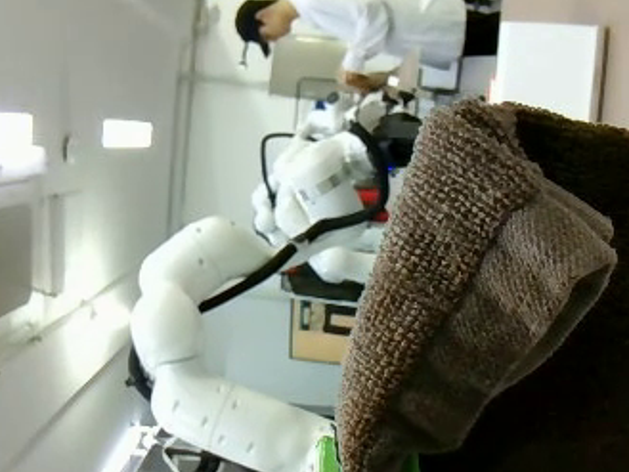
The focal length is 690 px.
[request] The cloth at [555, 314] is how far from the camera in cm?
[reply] 10.0
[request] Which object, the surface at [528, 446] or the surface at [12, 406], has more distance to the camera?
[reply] surface at [12, 406]
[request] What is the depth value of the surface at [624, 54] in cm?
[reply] 58.1
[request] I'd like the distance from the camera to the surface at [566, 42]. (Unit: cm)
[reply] 65.0
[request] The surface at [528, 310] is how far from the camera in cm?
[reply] 10.2
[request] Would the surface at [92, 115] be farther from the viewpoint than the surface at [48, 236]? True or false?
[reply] true
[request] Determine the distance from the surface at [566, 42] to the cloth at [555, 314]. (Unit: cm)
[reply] 62.4
